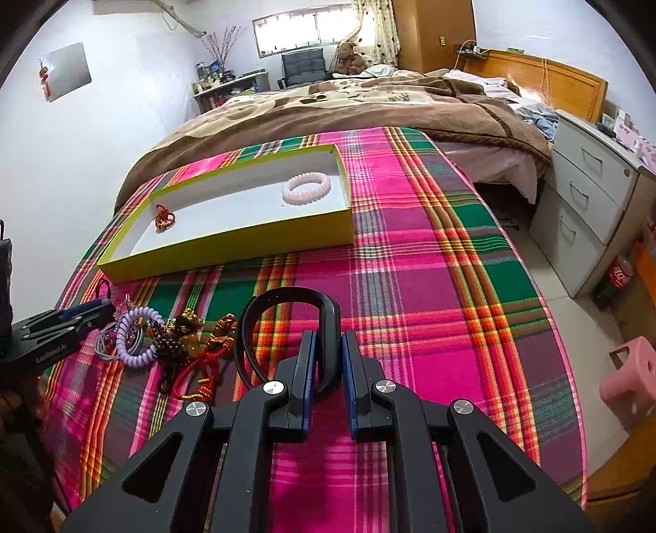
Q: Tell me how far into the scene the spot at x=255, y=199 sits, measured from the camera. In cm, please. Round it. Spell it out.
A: twenty-seven centimetres
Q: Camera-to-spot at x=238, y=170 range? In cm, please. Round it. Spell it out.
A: twenty-nine centimetres
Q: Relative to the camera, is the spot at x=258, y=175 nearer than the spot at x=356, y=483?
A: nope
